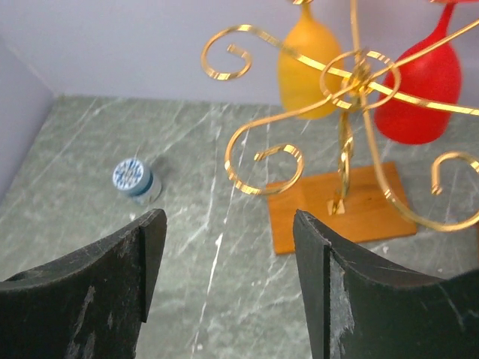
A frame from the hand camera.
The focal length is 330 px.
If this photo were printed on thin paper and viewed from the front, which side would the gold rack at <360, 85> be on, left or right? Right.
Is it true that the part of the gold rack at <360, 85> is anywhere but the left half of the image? Yes.
